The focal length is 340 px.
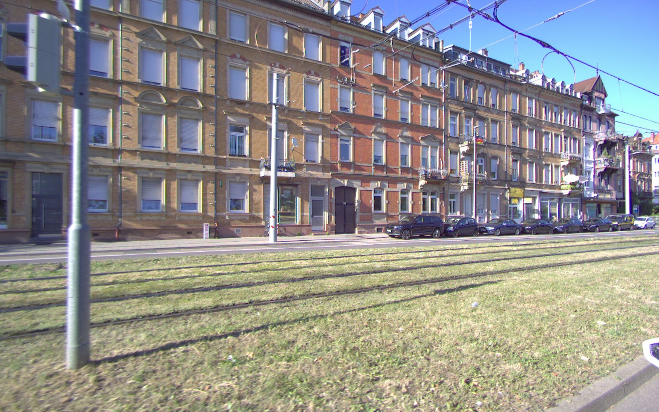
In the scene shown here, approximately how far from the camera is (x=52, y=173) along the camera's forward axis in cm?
1805

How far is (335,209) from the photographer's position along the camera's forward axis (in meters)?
26.4

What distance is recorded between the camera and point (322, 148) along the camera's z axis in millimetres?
25606

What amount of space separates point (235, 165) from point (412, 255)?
15.2 meters

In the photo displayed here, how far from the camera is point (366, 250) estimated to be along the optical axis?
12.2m

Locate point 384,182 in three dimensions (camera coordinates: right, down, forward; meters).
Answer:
(4.37, -2.06, 28.37)

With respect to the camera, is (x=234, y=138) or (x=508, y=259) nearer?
(x=508, y=259)

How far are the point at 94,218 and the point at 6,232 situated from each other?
12.1 ft

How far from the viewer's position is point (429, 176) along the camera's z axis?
29.8 m

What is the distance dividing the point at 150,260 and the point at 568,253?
1347 cm

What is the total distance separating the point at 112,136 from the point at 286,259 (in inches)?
607

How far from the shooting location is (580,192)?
43526 mm

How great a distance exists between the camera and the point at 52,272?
26.0 ft

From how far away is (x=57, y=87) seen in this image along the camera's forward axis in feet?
9.50

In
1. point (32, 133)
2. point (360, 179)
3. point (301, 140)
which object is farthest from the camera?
point (360, 179)

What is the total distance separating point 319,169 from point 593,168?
4088 centimetres

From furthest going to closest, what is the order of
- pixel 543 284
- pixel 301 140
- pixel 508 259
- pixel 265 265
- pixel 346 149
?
1. pixel 346 149
2. pixel 301 140
3. pixel 508 259
4. pixel 265 265
5. pixel 543 284

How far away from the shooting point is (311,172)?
24.9 meters

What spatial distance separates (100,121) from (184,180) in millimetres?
5308

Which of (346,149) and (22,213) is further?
(346,149)

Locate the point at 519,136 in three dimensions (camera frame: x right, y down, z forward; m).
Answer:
(20.80, -7.68, 37.43)

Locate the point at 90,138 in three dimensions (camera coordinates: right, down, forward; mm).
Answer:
(-13690, -3787, 19181)

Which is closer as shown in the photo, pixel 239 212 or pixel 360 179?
pixel 239 212
